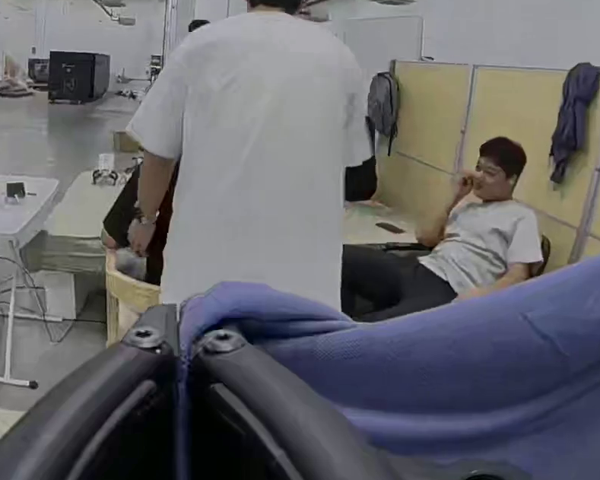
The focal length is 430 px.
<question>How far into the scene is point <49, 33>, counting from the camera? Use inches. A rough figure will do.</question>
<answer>231 inches.</answer>
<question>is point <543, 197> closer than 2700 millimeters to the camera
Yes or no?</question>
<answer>Yes.</answer>
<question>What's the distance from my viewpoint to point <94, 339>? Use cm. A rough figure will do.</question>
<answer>183 centimeters.</answer>
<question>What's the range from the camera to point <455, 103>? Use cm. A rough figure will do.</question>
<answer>252 centimeters.</answer>
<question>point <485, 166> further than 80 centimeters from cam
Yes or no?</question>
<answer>Yes.</answer>
